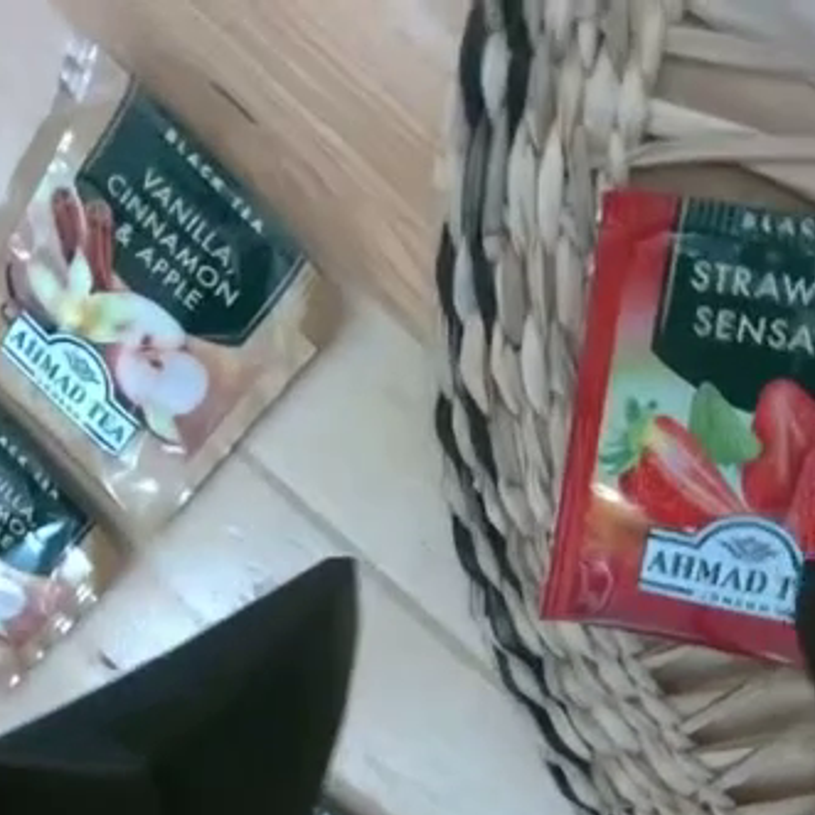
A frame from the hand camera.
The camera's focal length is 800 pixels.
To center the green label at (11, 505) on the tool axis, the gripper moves 12.4 cm left and 2.1 cm down.
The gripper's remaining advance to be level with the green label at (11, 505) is 7.1 cm.
